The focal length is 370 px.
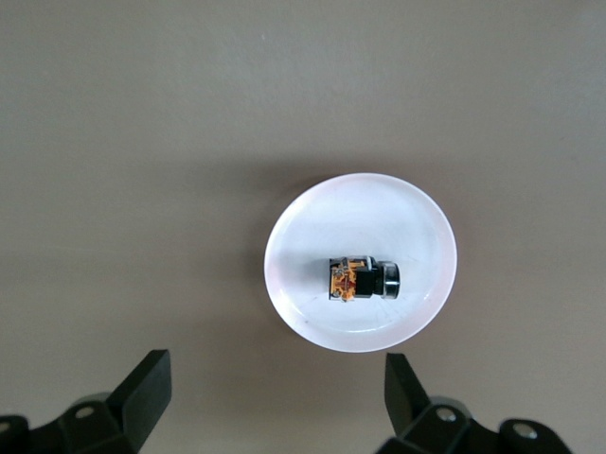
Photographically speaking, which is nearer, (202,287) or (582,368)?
(202,287)

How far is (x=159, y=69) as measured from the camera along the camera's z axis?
0.313 m

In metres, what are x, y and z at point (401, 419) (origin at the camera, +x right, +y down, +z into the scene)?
(0.033, 0.065, 0.124)

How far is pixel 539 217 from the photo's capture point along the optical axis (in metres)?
0.354

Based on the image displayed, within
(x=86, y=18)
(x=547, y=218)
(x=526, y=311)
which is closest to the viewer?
(x=86, y=18)

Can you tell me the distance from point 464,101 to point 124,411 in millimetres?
336

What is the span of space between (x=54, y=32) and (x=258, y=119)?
18.2 centimetres

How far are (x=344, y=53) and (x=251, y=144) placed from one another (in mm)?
112

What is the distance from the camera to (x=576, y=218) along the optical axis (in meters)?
0.355

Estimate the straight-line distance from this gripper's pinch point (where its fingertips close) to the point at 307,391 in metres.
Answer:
0.266

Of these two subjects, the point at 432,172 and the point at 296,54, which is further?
the point at 432,172

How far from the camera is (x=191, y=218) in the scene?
349 millimetres

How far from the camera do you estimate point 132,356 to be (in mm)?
386

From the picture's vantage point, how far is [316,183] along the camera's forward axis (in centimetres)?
34.2

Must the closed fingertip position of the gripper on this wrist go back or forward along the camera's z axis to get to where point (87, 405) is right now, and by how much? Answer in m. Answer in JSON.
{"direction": "back", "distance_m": 0.053}

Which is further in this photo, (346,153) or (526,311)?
(526,311)

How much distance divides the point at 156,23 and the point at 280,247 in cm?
22.0

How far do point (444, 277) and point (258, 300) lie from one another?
0.185 m

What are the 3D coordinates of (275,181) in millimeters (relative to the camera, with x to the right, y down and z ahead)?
(-28, -44, 342)

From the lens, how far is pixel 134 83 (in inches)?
12.44

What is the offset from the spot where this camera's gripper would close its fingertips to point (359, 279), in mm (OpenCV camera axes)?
(60, -13, 174)

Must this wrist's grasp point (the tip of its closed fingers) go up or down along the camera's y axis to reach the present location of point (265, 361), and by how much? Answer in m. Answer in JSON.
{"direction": "down", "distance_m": 0.083}

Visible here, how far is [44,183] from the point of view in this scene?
1.106ft

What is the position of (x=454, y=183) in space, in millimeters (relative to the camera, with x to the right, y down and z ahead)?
(140, -42, 345)

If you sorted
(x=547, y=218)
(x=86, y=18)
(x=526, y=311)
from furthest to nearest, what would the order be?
(x=526, y=311) → (x=547, y=218) → (x=86, y=18)

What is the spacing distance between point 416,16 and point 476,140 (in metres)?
0.120

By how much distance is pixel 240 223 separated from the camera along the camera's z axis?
35.1cm
